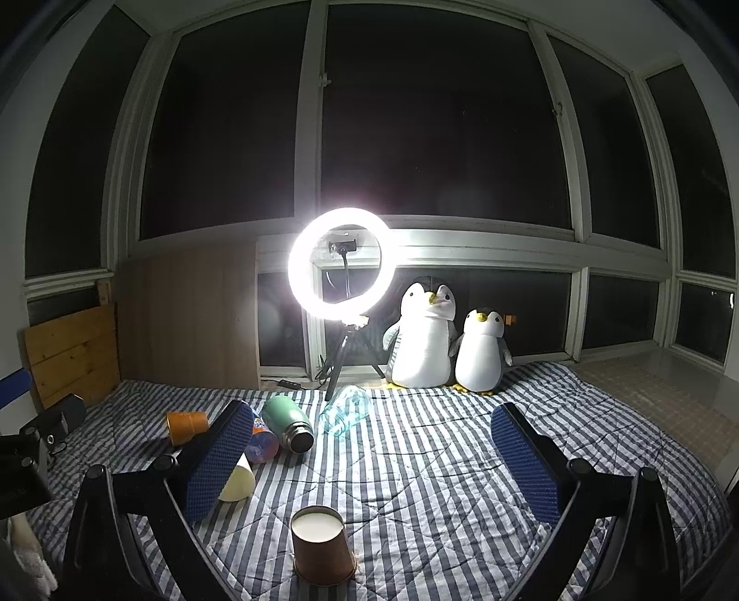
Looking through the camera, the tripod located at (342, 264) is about 74.5 cm away.
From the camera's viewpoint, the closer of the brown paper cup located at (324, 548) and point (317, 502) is the brown paper cup located at (324, 548).
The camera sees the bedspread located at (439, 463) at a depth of 44.2 cm.
